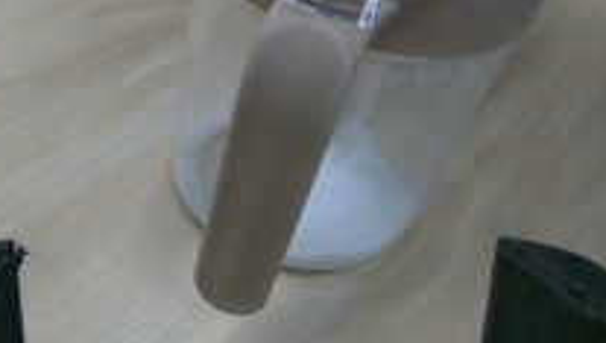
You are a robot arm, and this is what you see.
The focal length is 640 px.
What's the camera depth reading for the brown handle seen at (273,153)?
11 cm
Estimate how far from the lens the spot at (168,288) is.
17 cm
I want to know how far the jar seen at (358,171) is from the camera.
16 cm
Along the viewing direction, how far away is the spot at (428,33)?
13 cm
